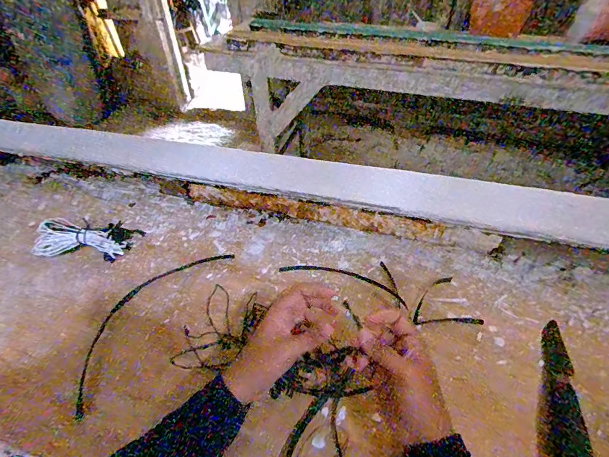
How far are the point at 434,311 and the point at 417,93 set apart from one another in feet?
3.524

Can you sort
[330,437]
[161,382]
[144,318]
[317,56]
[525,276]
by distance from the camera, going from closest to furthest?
1. [330,437]
2. [161,382]
3. [144,318]
4. [525,276]
5. [317,56]

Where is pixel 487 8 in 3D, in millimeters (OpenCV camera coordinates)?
(822, -989, 1647)

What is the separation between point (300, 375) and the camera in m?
0.427

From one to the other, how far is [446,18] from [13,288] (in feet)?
6.789

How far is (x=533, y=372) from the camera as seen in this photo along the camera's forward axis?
0.442 meters

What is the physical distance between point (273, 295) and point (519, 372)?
0.329 m

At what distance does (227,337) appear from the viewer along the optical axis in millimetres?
482

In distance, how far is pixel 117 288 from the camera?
546 mm

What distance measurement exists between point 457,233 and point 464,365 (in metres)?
0.211

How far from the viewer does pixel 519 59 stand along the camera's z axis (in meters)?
1.238

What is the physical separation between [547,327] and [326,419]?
0.326 m

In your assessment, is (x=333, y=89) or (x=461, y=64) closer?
(x=461, y=64)

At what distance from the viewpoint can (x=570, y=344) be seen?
469mm

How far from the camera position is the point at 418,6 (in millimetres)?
2037

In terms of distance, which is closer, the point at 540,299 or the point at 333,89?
the point at 540,299

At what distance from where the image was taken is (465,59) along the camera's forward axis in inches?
49.57

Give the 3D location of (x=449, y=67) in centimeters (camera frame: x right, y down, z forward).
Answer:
(51.1, -56.5, 128.7)

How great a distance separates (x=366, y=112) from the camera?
4.916 feet

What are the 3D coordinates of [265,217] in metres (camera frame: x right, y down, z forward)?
(-0.073, -0.021, 0.675)

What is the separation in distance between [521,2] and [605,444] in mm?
1776

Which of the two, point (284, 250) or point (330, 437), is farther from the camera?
point (284, 250)

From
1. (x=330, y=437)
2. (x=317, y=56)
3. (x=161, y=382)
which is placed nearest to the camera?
(x=330, y=437)
